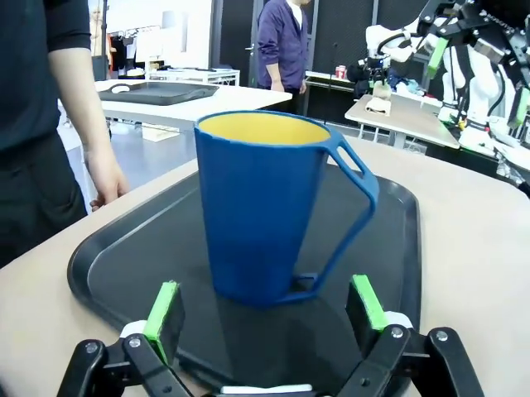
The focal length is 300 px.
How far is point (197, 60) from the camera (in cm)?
475.3
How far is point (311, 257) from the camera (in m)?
0.254
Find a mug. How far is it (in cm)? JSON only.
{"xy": [262, 159], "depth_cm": 13.8}
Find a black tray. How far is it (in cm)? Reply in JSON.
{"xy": [234, 343], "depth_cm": 17.3}
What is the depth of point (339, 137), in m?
0.159
